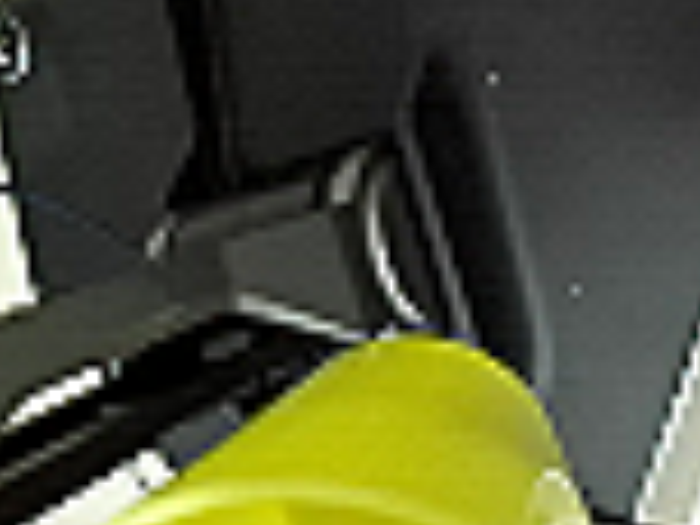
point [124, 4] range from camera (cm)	66
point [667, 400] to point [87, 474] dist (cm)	29
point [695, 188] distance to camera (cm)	42
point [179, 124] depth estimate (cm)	64
